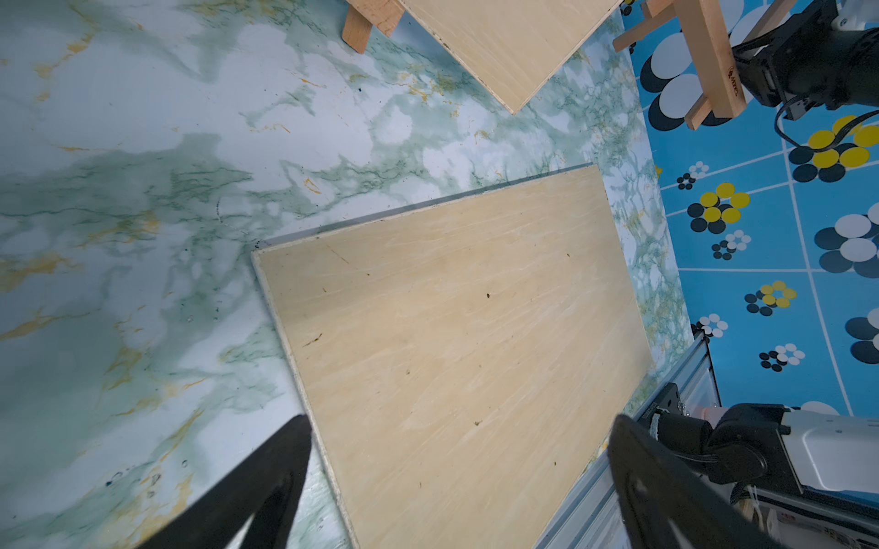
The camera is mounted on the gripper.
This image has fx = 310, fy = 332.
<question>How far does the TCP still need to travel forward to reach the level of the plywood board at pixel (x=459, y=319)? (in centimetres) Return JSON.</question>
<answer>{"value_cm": 15.3}</answer>
